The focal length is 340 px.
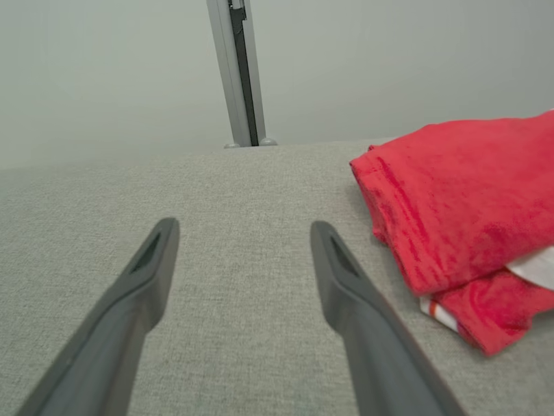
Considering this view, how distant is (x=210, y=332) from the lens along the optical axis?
182mm

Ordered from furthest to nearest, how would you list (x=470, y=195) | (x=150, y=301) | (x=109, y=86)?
(x=109, y=86) > (x=470, y=195) > (x=150, y=301)

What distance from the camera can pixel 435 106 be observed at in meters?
0.643

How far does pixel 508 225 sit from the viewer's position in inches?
6.51

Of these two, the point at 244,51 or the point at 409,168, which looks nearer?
the point at 409,168

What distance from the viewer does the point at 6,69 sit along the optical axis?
0.647 meters

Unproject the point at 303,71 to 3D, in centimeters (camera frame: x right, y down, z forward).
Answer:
(4.7, -25.2, 62.7)

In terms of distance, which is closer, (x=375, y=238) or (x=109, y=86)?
(x=375, y=238)

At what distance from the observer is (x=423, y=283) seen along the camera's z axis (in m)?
0.170

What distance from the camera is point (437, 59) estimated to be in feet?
1.965

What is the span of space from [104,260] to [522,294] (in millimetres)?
255

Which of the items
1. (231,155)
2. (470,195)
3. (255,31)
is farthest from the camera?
(255,31)

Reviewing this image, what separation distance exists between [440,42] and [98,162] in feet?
1.896

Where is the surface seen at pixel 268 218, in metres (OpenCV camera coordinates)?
(-0.007, 0.008, 0.264)

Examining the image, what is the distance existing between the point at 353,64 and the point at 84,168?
1.572 ft

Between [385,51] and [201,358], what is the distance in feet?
1.958

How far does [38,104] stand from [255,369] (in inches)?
31.26

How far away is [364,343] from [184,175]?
12.12 inches

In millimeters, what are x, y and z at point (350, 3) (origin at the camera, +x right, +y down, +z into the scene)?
(119, -337, 560)

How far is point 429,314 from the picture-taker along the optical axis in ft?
0.586

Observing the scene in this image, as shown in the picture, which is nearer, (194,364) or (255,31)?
(194,364)

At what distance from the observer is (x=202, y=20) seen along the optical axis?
58.3cm

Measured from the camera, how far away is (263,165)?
35.2 centimetres
